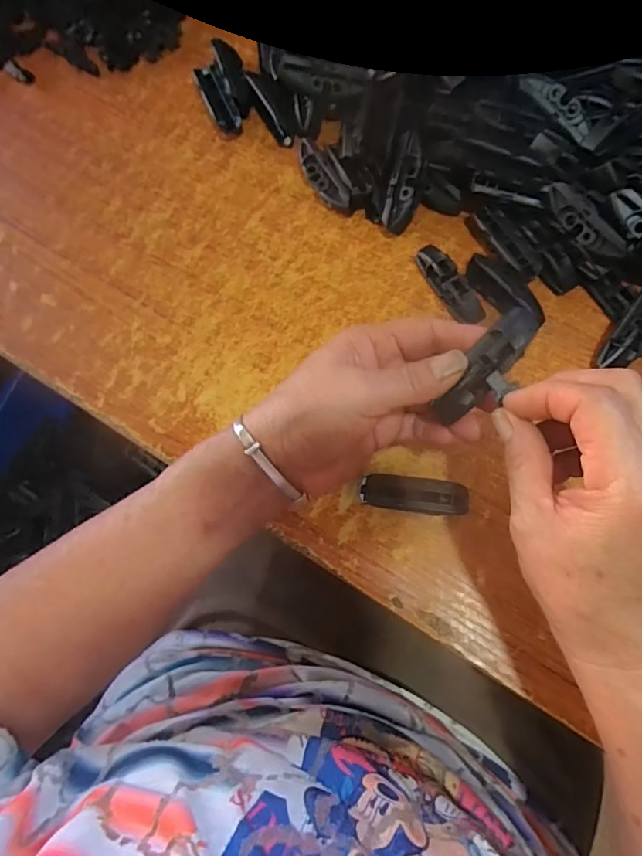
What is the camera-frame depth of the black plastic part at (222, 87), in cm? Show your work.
Opposite edges: (211, 40), (239, 133)
Actual size parallel to the image plane ≈ 8.3 cm
Size in pixels = √((239 - 211)² + (133 - 40)²) = 97 px
Focal length ≈ 510 px
Depth = focal length · actual size / size in pixels = 510 · 8.3 / 97 = 43.6 cm
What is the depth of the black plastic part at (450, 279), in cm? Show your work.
Opposite edges: (423, 247), (477, 323)
Actual size parallel to the image plane ≈ 7.1 cm
Size in pixels = √((477 - 423)² + (323 - 247)²) = 93 px
Depth = focal length · actual size / size in pixels = 510 · 7.1 / 93 = 38.9 cm
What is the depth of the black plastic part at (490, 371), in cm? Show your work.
Opposite edges: (527, 308), (445, 426)
Actual size parallel to the image plane ≈ 7.6 cm
Size in pixels = √((527 - 445)² + (426 - 308)²) = 144 px
Depth = focal length · actual size / size in pixels = 510 · 7.6 / 144 = 26.9 cm
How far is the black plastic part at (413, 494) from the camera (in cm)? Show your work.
Opposite edges: (358, 489), (468, 501)
Actual size parallel to the image plane ≈ 7.5 cm
Size in pixels = √((468 - 358)² + (501 - 489)²) = 111 px
Depth = focal length · actual size / size in pixels = 510 · 7.5 / 111 = 34.5 cm
